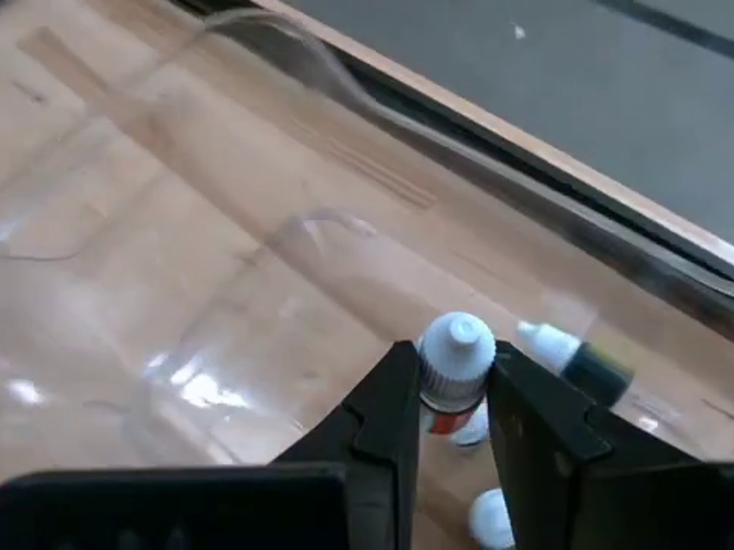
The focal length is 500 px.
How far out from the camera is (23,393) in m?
0.250

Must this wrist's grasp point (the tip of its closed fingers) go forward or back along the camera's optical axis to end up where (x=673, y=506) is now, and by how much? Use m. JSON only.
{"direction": "back", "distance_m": 0.069}

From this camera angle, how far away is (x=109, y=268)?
10.75 inches

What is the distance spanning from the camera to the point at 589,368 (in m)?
0.191

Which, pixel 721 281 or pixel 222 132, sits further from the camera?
pixel 222 132

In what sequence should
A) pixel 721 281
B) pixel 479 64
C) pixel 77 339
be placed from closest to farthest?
pixel 721 281
pixel 77 339
pixel 479 64

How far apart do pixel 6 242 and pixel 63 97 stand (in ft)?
0.356

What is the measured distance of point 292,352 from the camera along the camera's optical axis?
0.236 metres

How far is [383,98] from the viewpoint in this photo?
286 millimetres

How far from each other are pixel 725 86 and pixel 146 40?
1598 mm

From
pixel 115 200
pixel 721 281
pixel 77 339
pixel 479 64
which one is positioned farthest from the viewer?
pixel 479 64

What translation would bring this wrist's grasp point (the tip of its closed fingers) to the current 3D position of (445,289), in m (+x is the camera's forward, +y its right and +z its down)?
(0.129, 0.018, -0.012)

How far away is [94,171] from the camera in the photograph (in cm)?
30.6

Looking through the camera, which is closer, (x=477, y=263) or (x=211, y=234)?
(x=477, y=263)

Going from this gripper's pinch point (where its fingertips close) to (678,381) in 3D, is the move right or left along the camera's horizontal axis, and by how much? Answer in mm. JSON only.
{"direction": "right", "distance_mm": 113}

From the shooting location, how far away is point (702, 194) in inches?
47.61

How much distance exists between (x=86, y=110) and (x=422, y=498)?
309mm

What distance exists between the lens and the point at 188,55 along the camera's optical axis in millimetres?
338

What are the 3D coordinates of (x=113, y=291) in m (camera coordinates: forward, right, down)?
(0.266, -0.130, 0.008)

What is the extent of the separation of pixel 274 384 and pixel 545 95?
1.449 metres

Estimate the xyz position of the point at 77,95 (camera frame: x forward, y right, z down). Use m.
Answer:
(0.338, -0.188, -0.117)

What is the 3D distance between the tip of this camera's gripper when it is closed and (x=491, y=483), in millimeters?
114

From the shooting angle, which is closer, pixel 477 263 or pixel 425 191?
pixel 477 263

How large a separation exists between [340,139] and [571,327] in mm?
163

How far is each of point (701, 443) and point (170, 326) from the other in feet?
0.801

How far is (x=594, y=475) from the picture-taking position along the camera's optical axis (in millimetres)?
54

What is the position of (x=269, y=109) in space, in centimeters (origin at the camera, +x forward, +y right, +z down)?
(30.6, -5.8, -10.0)
